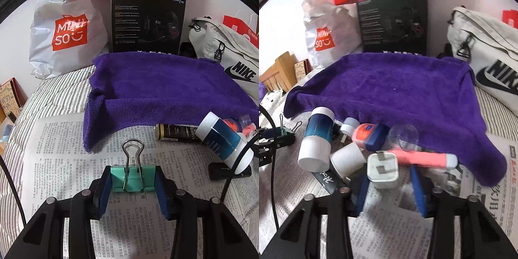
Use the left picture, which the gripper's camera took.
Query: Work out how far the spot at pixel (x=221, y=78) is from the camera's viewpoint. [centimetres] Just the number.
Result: 25.0
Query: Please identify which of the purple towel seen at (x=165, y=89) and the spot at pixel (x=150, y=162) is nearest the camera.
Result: spot at pixel (x=150, y=162)
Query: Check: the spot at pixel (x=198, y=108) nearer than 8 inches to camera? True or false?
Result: True
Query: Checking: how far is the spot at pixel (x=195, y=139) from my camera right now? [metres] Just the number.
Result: 0.137
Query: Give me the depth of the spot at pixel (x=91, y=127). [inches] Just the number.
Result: 4.5
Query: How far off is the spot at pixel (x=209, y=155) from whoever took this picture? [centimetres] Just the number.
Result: 13.0
